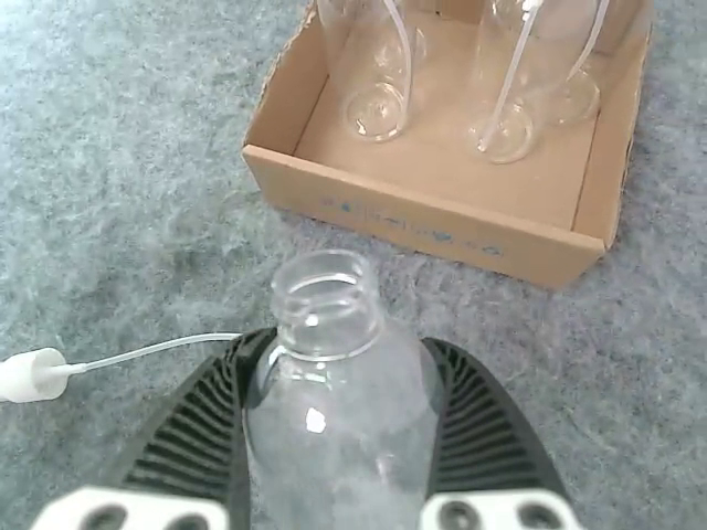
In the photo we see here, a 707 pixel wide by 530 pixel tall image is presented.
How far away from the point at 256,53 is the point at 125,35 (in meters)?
0.092

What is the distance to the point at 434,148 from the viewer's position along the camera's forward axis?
0.278 m

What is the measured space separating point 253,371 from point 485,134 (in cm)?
19.9

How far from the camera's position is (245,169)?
28.1 cm

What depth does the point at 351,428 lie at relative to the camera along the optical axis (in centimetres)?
10.7

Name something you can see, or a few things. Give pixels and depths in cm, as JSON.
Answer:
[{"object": "bottle", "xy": [333, 410], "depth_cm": 10.8}, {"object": "cardboard box", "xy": [431, 226], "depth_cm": 22.4}]

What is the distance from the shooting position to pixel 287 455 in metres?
0.109

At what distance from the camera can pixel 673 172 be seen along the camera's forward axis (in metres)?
0.265

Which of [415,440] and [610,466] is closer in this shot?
[415,440]

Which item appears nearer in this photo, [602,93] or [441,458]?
[441,458]

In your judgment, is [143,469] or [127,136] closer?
[143,469]

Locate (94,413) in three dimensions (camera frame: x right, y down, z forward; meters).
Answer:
(-0.128, 0.070, 0.239)

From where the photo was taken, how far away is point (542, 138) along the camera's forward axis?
275 mm

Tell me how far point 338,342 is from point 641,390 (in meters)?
0.178

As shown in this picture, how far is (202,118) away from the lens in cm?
29.6

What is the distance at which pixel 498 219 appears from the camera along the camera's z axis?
0.202 metres

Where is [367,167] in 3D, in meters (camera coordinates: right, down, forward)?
(0.002, -0.055, 0.275)

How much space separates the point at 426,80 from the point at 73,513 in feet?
0.906
